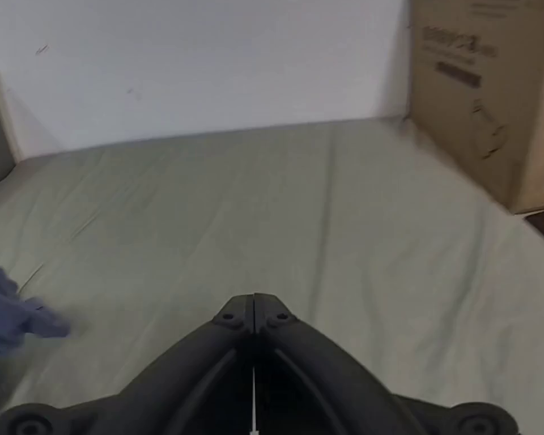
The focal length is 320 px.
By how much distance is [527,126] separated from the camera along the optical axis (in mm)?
446

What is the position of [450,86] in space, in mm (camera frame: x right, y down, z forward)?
(460, -314, 692)

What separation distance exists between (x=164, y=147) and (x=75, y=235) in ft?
1.48

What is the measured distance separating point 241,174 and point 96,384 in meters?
0.54

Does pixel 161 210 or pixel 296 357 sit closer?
pixel 296 357

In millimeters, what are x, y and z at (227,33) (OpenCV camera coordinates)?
(-129, -542, 839)

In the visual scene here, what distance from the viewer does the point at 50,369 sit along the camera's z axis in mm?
335

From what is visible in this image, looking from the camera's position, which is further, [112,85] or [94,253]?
[112,85]

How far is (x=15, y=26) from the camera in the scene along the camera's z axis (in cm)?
74.1

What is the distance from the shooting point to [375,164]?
28.97 inches

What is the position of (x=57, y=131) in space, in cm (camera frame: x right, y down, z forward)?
(-79.3, -29.5, 98.2)

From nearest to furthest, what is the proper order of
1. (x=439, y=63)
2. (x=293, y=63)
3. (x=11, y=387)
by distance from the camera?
1. (x=11, y=387)
2. (x=439, y=63)
3. (x=293, y=63)

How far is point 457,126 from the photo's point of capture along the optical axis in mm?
695

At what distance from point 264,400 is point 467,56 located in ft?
2.57

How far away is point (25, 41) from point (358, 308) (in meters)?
1.26

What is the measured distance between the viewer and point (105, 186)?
2.488ft

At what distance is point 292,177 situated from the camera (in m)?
0.72

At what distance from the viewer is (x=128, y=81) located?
90.4 centimetres

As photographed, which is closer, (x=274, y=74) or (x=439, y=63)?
(x=439, y=63)

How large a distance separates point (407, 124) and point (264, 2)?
582mm

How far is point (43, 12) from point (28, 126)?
44.4 centimetres

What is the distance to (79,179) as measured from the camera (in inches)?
31.77

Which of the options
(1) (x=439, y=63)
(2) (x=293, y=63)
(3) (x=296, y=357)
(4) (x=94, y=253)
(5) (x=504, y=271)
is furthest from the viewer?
(2) (x=293, y=63)
